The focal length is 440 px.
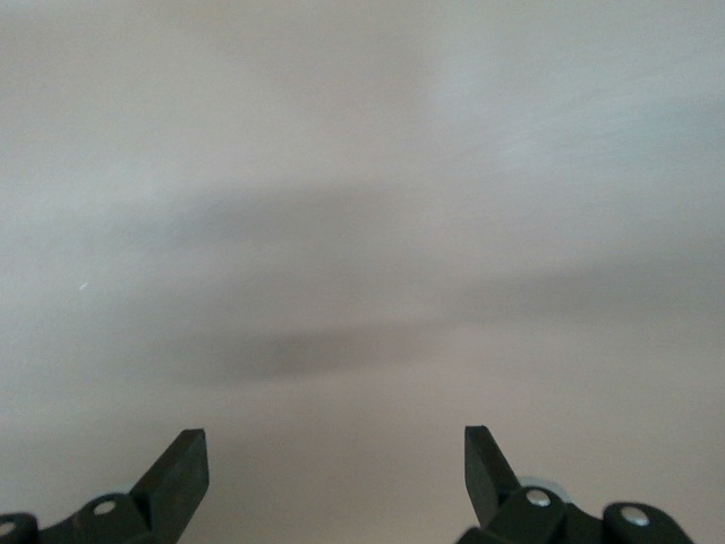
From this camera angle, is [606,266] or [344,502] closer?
[606,266]

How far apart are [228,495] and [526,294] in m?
0.259

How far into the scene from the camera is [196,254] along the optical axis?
0.289m

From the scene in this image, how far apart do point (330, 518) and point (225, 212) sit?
233 mm

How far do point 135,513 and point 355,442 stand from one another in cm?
22.5

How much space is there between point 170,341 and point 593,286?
286 mm

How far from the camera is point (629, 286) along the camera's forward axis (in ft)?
0.933

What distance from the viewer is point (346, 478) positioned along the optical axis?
31.7cm

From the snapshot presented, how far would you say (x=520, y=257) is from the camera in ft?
0.931

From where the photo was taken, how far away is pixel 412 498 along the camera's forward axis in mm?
317

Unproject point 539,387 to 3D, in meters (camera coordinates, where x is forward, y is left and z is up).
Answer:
(0.298, -0.119, -0.077)

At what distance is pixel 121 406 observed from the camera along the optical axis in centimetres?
30.8

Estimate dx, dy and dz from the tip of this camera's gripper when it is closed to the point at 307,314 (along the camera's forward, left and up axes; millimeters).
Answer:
(131, 28, 32)

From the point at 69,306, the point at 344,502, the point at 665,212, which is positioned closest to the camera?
the point at 665,212

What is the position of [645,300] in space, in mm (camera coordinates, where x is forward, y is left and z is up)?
(286, -184, -18)

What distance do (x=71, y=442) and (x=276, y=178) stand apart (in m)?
0.242

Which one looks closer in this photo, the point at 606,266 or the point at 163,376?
the point at 606,266

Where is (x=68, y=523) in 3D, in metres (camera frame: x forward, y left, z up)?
(0.102, 0.070, -0.059)

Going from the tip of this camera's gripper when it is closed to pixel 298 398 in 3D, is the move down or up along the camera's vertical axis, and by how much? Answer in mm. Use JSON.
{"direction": "down", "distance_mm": 27}

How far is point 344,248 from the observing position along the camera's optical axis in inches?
11.26

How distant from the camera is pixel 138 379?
305 millimetres

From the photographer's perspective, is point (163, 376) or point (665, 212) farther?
point (163, 376)

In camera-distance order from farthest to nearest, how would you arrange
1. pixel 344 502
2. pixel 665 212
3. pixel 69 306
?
pixel 344 502 > pixel 69 306 > pixel 665 212

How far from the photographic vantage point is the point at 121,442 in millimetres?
313

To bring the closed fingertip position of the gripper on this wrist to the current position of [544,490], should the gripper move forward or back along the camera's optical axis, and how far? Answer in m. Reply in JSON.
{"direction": "back", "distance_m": 0.058}

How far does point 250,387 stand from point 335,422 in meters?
0.065

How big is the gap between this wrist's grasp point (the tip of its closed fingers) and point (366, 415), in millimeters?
150
